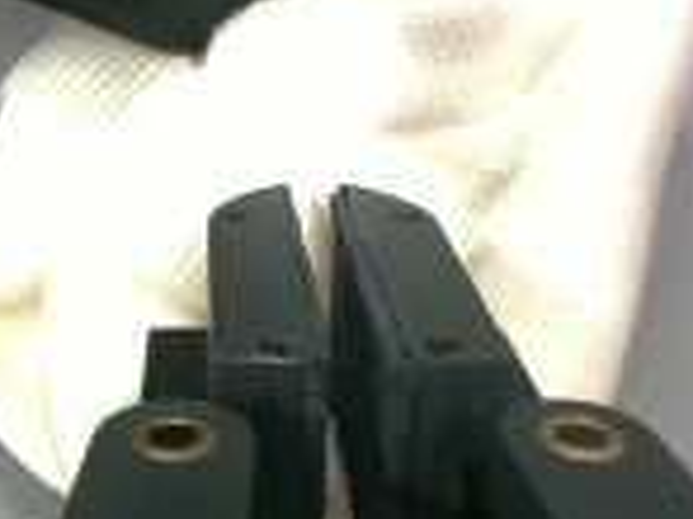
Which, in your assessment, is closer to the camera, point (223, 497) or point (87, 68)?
point (223, 497)

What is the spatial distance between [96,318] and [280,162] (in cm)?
2.3

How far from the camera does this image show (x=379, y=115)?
0.10m

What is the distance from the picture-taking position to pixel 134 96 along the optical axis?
10.5 centimetres

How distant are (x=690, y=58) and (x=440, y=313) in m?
0.04

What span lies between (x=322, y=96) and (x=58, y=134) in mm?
28

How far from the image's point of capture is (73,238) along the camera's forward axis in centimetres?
9.8

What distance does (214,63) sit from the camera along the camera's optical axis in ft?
0.34

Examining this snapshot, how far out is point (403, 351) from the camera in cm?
7.1

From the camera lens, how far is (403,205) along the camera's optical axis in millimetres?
91

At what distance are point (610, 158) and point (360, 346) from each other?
31 mm

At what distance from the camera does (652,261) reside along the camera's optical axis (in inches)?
5.28

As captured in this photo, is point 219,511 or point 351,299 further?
point 351,299

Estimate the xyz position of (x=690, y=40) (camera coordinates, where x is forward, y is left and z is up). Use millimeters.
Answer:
(98, -31, 20)

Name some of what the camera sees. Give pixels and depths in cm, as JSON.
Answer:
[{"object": "cream sock", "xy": [407, 139], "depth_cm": 9.8}]

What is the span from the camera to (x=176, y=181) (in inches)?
3.80

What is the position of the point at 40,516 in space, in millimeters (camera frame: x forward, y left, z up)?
(119, 36, -30)
